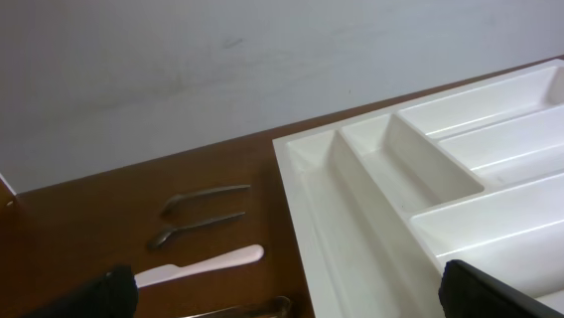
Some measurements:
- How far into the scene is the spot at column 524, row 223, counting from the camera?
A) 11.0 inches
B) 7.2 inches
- A
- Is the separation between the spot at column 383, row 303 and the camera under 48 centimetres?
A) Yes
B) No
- A
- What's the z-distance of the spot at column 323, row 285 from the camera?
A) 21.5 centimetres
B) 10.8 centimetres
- A
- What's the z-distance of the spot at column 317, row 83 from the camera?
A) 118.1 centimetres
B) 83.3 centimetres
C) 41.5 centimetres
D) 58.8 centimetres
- D
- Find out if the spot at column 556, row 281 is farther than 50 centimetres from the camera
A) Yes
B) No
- B
